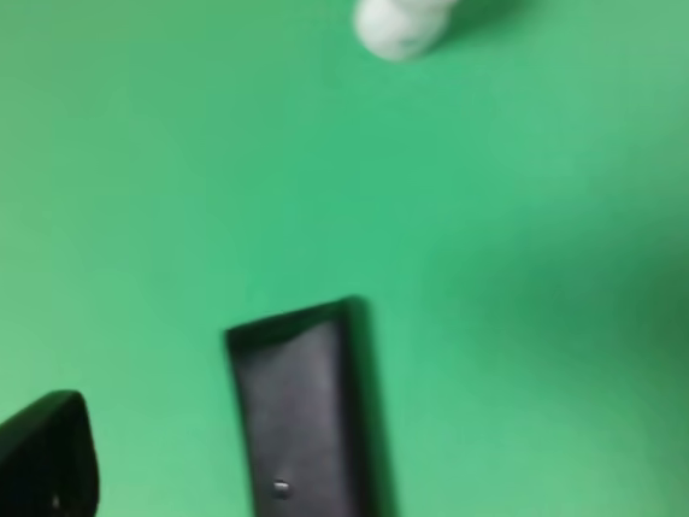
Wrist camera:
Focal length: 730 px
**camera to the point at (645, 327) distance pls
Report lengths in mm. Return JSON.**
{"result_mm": 423}

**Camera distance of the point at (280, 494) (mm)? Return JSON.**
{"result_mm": 381}

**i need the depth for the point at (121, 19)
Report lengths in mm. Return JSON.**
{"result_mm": 391}

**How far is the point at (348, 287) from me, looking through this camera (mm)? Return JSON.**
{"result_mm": 407}

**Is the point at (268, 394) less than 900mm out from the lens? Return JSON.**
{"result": true}

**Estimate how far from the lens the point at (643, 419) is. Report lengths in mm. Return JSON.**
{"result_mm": 423}

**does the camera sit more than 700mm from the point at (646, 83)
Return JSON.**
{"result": false}

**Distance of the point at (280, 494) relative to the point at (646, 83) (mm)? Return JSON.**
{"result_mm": 305}

